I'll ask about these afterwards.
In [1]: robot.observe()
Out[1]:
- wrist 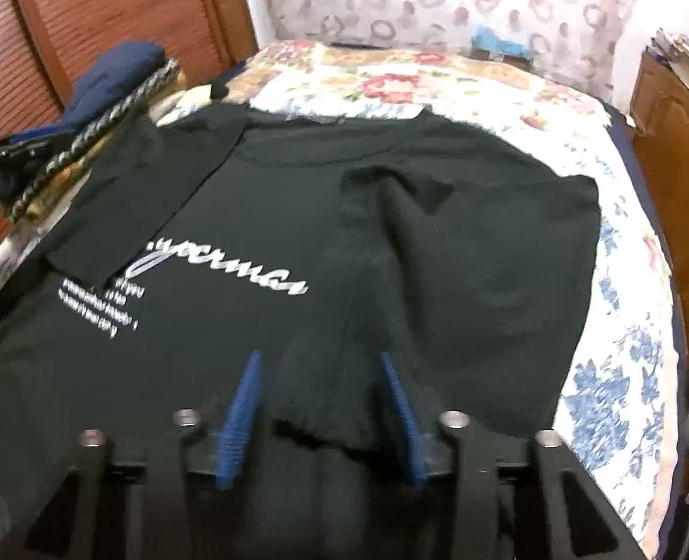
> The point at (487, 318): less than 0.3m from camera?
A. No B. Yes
B
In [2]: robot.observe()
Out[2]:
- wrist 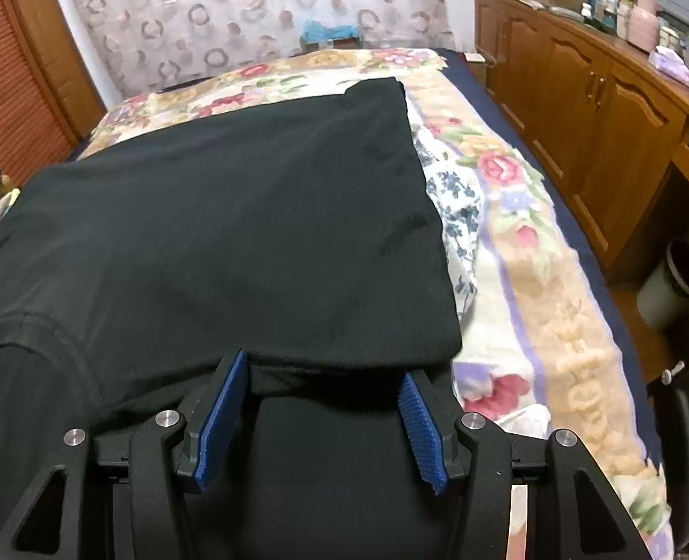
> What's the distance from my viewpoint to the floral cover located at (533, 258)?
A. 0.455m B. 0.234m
A
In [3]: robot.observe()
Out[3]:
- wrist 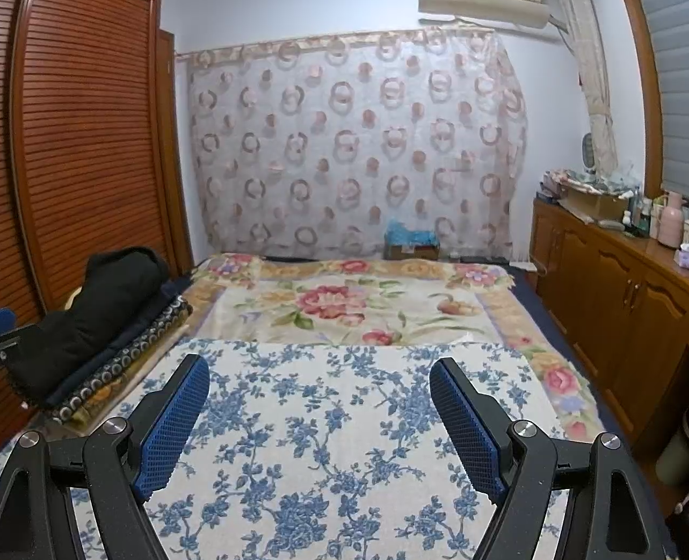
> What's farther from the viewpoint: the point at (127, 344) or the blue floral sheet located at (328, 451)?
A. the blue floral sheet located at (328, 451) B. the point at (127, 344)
B
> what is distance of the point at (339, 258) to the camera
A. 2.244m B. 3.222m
A
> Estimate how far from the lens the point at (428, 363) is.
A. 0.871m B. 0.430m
B
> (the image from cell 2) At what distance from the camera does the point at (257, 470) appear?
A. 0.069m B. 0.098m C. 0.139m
B
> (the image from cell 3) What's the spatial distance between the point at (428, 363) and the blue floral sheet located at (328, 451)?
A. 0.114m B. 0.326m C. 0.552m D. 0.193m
D
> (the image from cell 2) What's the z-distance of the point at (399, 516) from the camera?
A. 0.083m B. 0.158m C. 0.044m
A
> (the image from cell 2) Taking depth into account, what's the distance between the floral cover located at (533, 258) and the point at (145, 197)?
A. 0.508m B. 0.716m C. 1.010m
A
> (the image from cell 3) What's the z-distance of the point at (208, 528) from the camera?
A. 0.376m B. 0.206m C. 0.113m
B
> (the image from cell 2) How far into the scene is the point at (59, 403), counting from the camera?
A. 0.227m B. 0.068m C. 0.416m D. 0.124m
D
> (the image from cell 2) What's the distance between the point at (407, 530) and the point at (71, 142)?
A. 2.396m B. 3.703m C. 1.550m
C
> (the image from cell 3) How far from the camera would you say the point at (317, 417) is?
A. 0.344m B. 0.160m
A
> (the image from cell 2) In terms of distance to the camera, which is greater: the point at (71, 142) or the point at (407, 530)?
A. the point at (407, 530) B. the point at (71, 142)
B
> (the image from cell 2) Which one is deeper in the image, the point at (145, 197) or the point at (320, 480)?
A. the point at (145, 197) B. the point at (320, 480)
A
